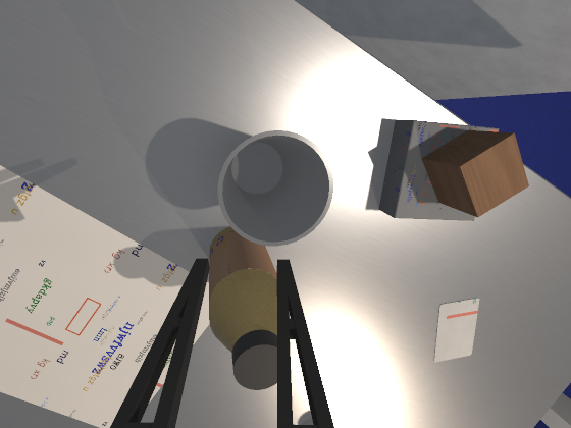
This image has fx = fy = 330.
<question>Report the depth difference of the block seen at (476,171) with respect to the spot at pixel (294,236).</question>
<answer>3.6 centimetres.</answer>
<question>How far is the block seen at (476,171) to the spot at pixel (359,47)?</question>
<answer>14.7 centimetres.</answer>
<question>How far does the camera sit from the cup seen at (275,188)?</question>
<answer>31.1 centimetres.</answer>
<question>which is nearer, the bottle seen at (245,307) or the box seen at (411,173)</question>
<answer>The bottle.</answer>
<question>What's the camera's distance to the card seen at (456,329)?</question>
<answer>42.2 centimetres.</answer>
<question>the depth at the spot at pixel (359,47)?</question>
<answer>30.0 centimetres.</answer>
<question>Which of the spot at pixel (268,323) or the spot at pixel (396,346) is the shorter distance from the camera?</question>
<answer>The spot at pixel (268,323).</answer>
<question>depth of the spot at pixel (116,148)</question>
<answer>27.9 centimetres.</answer>
